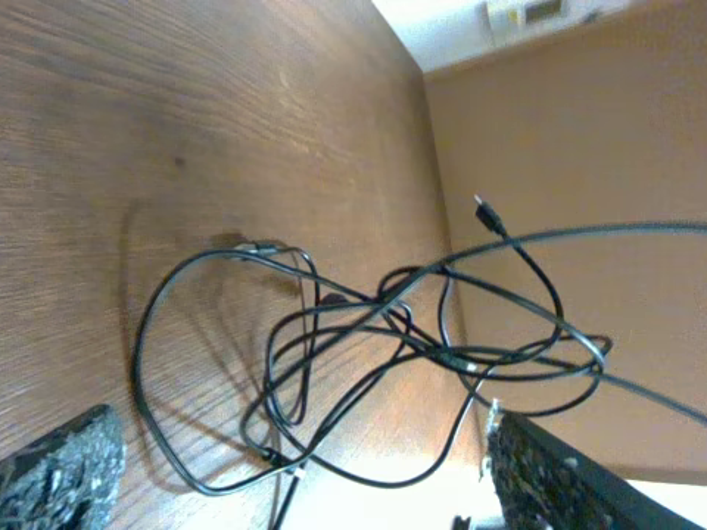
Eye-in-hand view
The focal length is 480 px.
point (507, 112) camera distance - 913 mm
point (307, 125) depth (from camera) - 374 mm
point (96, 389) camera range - 163 mm
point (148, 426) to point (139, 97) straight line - 140 mm
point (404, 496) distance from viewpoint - 466 mm
